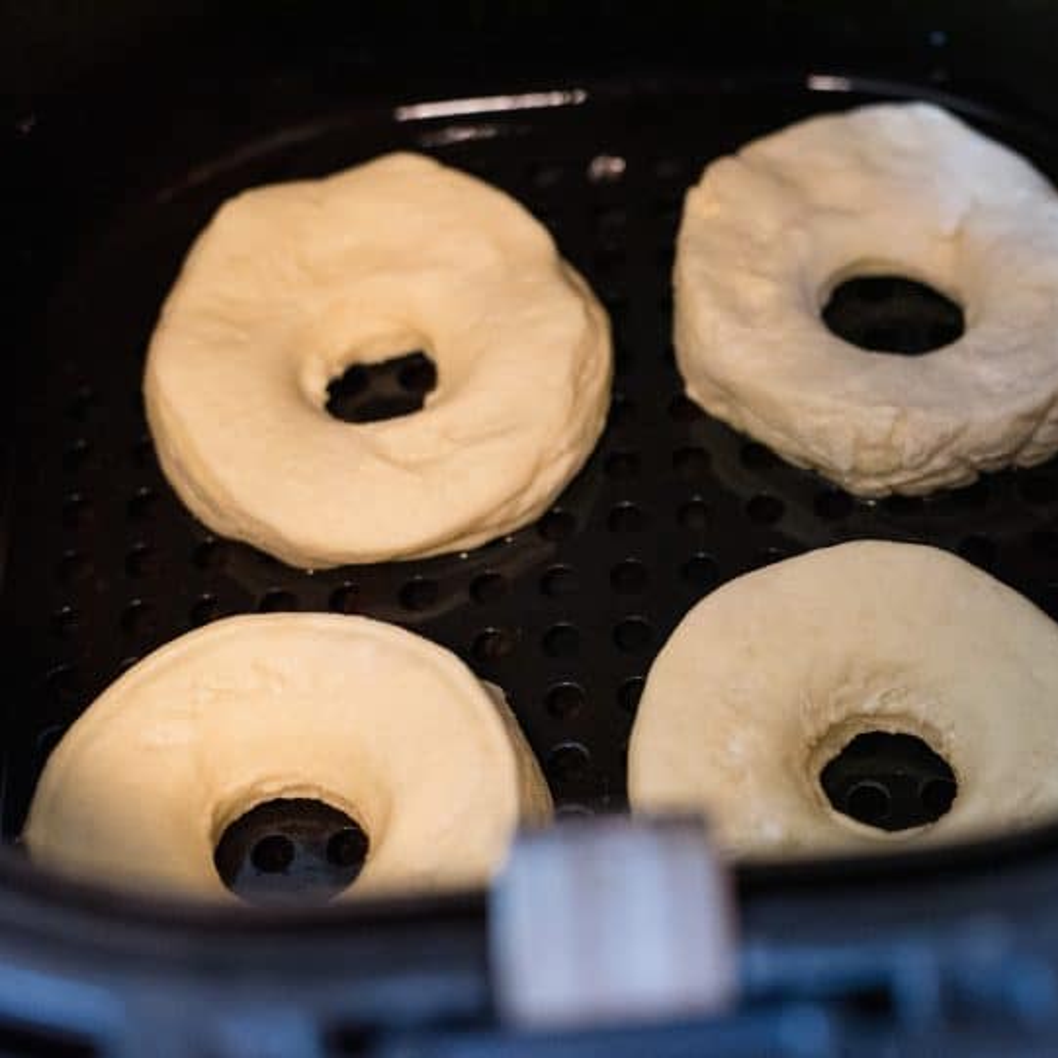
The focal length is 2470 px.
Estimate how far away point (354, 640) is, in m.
0.396
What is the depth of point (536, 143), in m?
0.487
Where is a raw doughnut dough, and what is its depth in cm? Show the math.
Pixel: (286, 748)
Edges: (44, 771), (525, 744)
Span in the image = √((525 - 44)² + (771 - 744)²) = 482 px
True span ≈ 7.6 cm
Depth = focal length · true span / span in the image = 2470 · 7.6 / 482 = 38.9 cm
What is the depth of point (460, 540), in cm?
42.4
